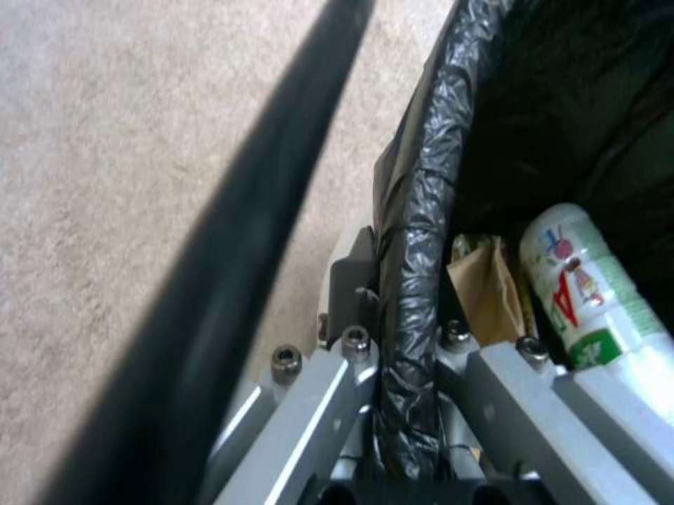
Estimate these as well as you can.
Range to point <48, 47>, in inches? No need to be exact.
I'd estimate 17in.

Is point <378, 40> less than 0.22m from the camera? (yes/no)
No

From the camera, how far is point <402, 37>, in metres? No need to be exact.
The camera is 0.54m from point <402, 37>.

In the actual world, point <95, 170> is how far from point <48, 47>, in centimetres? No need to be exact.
It's about 16cm.

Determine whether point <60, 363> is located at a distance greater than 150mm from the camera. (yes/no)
Yes

